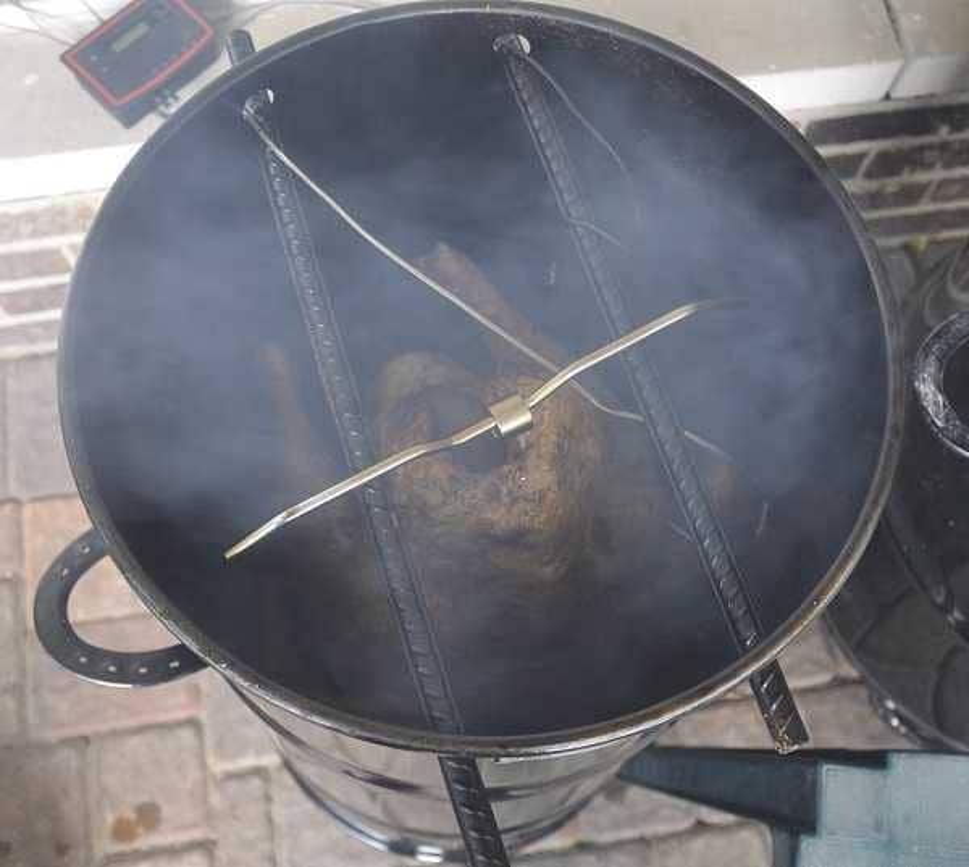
- Let me know the depth of the metal side handle @ <86, 651>. I need it in centimetres.
- Approx. 99 cm
- Need depth of the vertical rebar rod @ <372, 496> from the camera. I need it in centimetres.
- Approx. 94 cm
- What distance separates the spot at pixel <897, 640> from the camera? I need it in centimetres.
- Approx. 137 cm
- Between the metal side handle @ <86, 651> and the vertical rebar rod @ <372, 496>, what's the distance? I need it in centimetres.
- Approx. 21 cm
- what depth is the spot at pixel <599, 615> at
I need it in centimetres.
- Approx. 107 cm
- Could you estimate how far the spot at pixel <386, 142> is from the camera? I need it in centimetres.
- Approx. 108 cm
